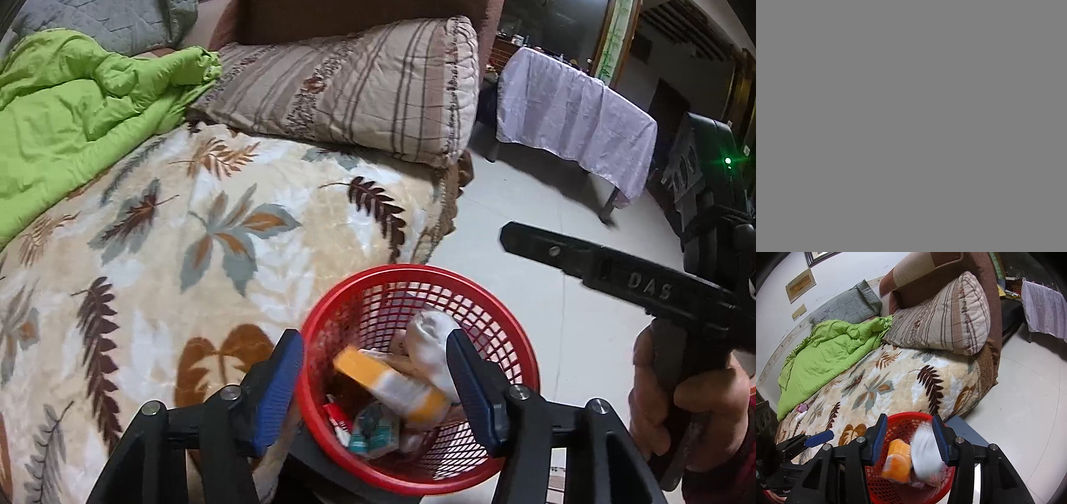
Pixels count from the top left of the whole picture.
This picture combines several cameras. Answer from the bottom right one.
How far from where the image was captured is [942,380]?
316 millimetres

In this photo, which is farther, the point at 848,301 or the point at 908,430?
the point at 848,301

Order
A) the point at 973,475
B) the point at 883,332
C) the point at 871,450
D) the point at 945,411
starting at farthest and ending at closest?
the point at 883,332
the point at 945,411
the point at 871,450
the point at 973,475

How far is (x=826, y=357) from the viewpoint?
693 millimetres

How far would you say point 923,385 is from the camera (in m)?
0.320

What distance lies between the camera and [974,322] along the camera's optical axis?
0.262 metres

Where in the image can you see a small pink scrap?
(801,407)

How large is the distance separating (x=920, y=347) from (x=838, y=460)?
0.448 metres

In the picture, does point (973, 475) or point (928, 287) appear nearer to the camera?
point (973, 475)

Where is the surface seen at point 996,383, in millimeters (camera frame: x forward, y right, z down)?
(430, 388, -10)

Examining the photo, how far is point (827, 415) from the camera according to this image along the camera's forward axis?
37.6 cm

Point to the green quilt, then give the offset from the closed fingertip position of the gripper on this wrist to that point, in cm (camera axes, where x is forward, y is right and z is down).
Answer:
(829, 353), offset (57.3, -57.8, -27.6)

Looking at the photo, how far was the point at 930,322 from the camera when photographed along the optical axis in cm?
38.3

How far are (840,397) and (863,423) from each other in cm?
22.7

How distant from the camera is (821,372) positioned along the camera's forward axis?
26.19 inches

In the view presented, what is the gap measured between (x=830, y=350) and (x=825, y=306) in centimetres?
45.2

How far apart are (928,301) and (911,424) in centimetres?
59.2

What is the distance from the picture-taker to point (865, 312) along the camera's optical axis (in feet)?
2.725

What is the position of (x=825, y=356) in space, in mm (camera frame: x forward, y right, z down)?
(691, -612, -212)
